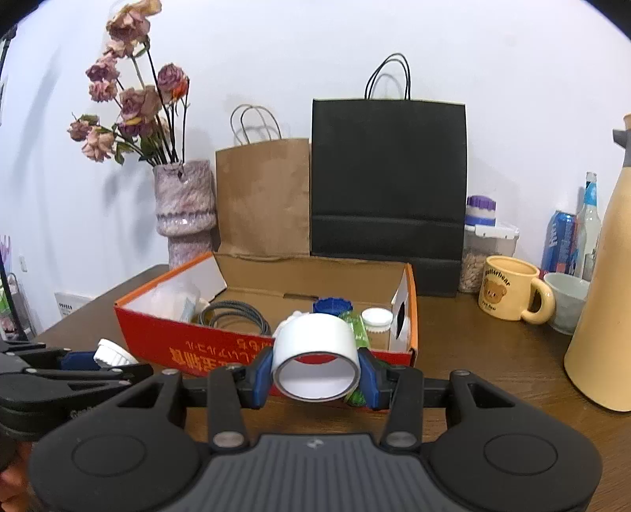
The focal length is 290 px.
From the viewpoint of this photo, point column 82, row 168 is 65.9cm away.
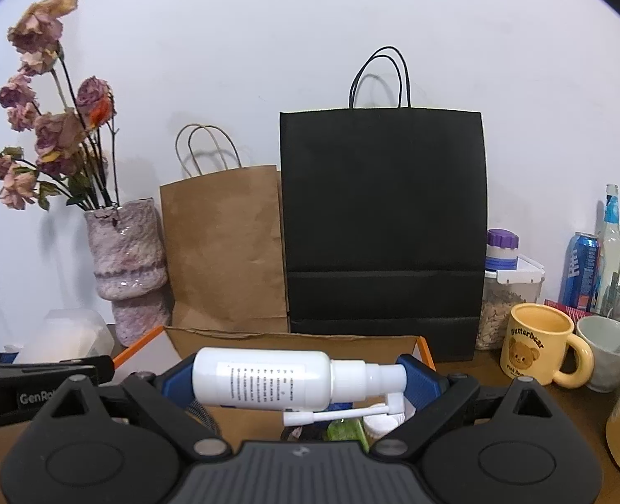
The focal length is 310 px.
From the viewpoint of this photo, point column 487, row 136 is 41.2cm away.
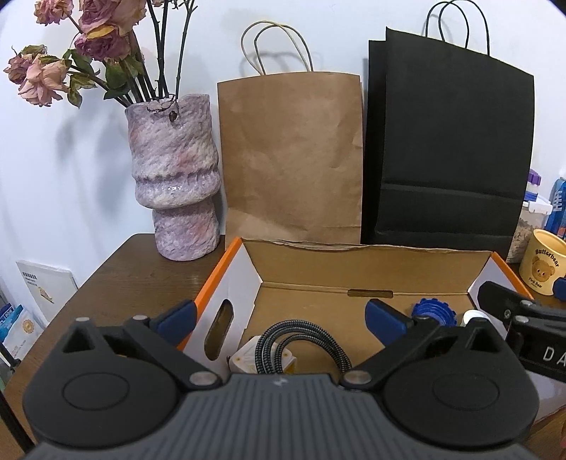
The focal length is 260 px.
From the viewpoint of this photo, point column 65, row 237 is 54.5cm away.
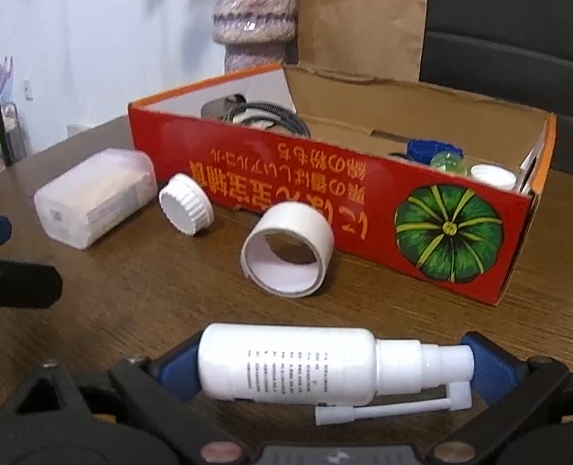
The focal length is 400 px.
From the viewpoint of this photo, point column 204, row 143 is 27.6cm away.
